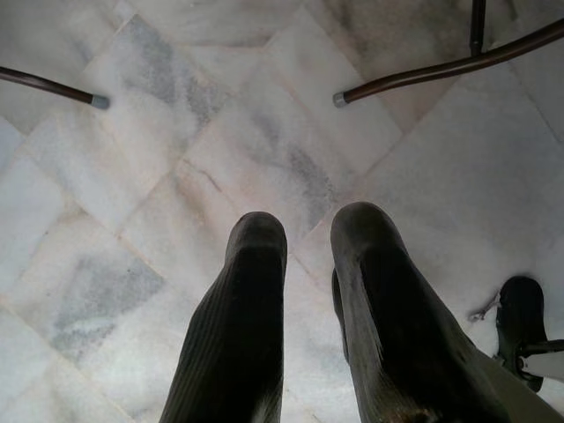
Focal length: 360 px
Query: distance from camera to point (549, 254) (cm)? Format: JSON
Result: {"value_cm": 63.3}
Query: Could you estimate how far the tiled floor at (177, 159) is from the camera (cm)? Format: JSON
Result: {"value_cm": 69.0}
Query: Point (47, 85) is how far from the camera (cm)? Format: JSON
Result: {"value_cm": 64.0}
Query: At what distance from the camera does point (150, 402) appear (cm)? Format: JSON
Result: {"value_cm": 68.2}
